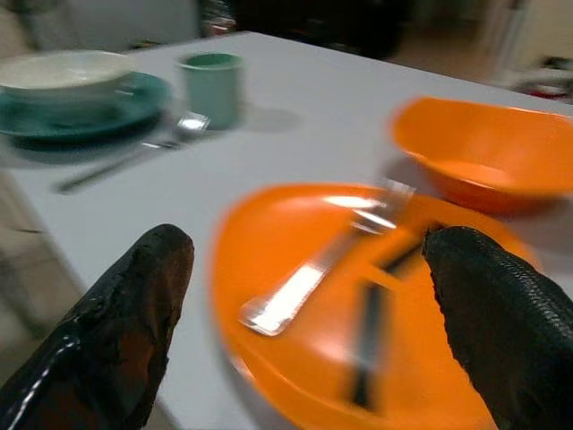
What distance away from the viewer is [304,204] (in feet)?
1.037

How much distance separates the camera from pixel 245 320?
0.227 metres

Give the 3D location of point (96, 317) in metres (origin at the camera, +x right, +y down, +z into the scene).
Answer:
(-0.032, 0.018, 0.061)

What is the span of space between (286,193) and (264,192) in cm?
2.0

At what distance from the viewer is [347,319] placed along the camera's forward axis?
0.765 feet

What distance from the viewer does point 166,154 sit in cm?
41.6

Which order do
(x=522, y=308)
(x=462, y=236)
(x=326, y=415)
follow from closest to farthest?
(x=522, y=308) → (x=462, y=236) → (x=326, y=415)

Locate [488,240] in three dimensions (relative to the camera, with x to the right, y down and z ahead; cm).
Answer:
(4.6, 0.7, 8.2)

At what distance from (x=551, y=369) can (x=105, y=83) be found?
0.499 m

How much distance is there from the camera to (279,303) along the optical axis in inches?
9.45

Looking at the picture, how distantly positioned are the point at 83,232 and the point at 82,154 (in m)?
0.148

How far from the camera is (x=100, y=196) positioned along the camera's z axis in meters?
0.354

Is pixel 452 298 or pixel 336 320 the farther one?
pixel 336 320

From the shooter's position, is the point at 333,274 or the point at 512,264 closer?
the point at 512,264

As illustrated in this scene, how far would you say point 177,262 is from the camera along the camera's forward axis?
8.7cm

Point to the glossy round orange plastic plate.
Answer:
(295, 358)

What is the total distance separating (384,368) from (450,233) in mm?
144

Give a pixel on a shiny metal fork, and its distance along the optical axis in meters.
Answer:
(315, 268), 0.266 meters

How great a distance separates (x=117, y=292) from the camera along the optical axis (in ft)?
0.218
